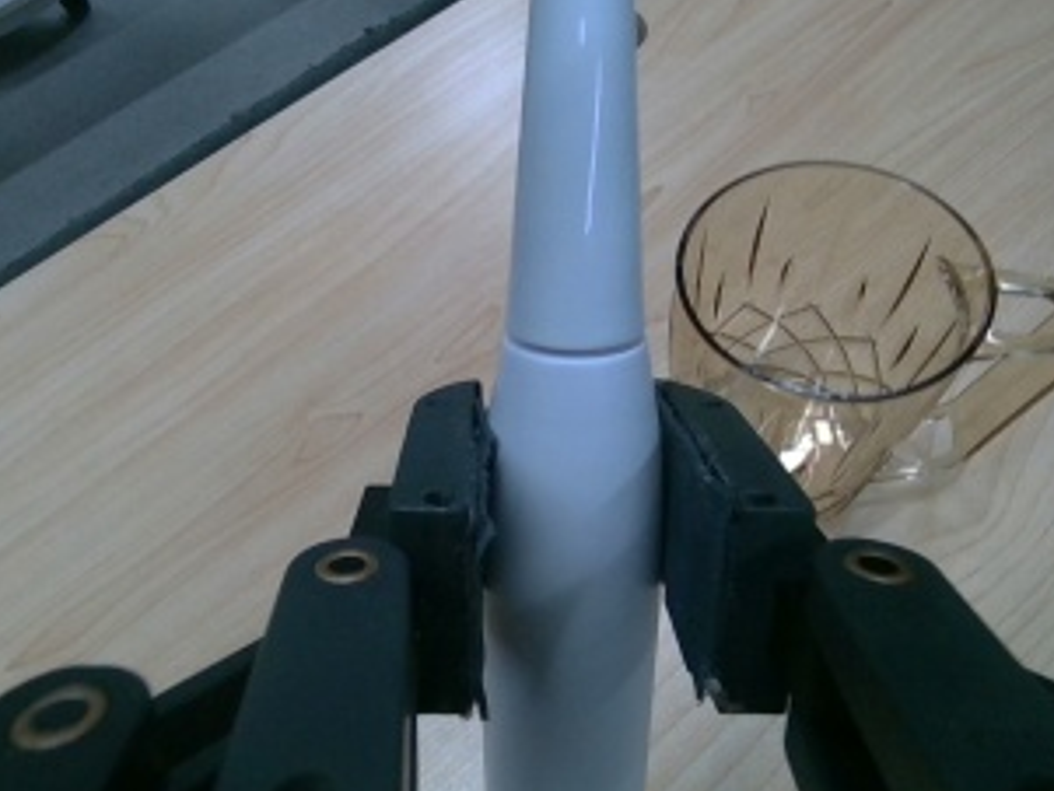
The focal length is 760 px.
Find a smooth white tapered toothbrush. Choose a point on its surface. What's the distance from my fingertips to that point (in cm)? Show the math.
Where the fingertips would meet: pixel (555, 453), depth ≈ 11.4 cm
Smooth white tapered toothbrush: pixel (572, 421), depth ≈ 8.9 cm
Forward = object depth - fingertip depth = 8.9 - 11.4 = -2.5 cm
Right of the fingertips ≈ 0.0 cm
Down from the fingertips ≈ -0.5 cm
Straight-line distance = √(forward² + right² + down²) = √((-2.5)² + 0.0² + (-0.5)²) = 2.5 cm
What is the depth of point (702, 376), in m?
0.202
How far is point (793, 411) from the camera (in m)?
0.183
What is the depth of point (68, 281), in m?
0.367
